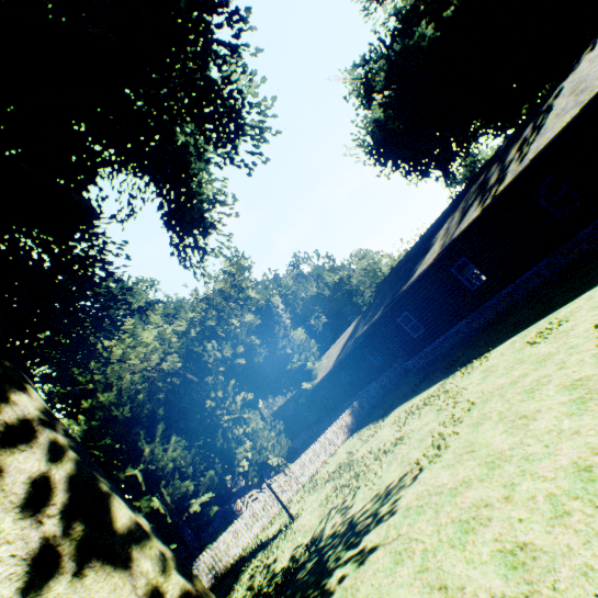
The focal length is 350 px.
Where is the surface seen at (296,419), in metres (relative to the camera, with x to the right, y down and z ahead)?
(-0.36, 18.99, 54.15)

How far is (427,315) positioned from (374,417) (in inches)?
279

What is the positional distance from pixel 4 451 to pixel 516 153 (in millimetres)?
19701

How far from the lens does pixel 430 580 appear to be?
504 cm

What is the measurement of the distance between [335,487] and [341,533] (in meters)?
4.51

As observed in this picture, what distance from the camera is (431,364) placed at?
2223cm

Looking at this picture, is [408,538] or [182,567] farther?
[408,538]

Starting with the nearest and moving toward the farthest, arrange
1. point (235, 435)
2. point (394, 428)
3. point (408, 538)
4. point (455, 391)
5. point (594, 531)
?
point (594, 531), point (408, 538), point (455, 391), point (235, 435), point (394, 428)

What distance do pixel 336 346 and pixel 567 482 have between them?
34.2 m

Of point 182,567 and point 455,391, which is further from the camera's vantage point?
point 455,391

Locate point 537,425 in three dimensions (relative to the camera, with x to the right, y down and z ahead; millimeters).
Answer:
(4480, 2392, 6587)

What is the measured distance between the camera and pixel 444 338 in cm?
2093

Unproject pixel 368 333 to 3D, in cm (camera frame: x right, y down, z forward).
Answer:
(561, 284, 2853)

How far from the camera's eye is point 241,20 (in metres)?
17.0

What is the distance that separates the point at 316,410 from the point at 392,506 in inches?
1186

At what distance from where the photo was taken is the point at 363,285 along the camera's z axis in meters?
57.5

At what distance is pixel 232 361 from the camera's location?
111 feet

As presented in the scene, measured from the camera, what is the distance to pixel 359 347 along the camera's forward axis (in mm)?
31575

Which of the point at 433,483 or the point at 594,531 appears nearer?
the point at 594,531

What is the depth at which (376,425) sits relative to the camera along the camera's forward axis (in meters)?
19.0

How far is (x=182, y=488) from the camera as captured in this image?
87.1 feet

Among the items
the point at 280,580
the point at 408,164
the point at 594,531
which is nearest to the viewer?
the point at 594,531

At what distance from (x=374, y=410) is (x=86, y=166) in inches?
875
